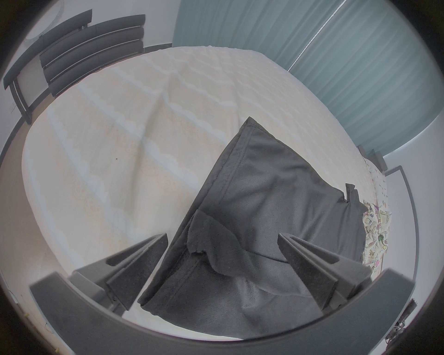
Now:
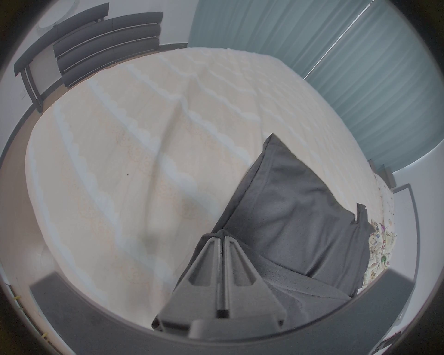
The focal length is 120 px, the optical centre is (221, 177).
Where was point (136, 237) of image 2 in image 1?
[123, 210]
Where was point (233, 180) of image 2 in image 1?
[211, 157]
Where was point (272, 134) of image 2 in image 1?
[249, 118]
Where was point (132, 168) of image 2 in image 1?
[120, 152]
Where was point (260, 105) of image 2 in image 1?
[238, 95]
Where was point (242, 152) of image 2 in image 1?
[219, 134]
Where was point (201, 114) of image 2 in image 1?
[181, 105]
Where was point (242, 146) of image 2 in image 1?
[219, 129]
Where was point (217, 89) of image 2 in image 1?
[197, 83]
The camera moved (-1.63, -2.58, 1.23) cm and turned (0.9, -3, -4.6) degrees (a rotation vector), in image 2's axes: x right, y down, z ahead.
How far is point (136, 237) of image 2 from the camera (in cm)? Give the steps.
In image 1: (123, 210)
Lens distortion: too large to triangulate
Depth by eye ≈ 8.2 cm
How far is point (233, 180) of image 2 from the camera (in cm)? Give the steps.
In image 1: (211, 157)
Lens distortion: small
With the camera's turn undone = (211, 157) rotated by (-0.9, 3, 4.6) degrees = (219, 158)
Parallax in y = 158 − 180 = -22 px
Pixels from centre = 158 − 177 = -19 px
Depth = (focal length × move down − pixels from centre × move ahead) ÷ parallax = (120 × (-2.58) − (-19) × 1.23) ÷ (-22) = (-309.6 − (-23.37)) ÷ (-22) = -286.23 ÷ (-22) = 13.0 cm
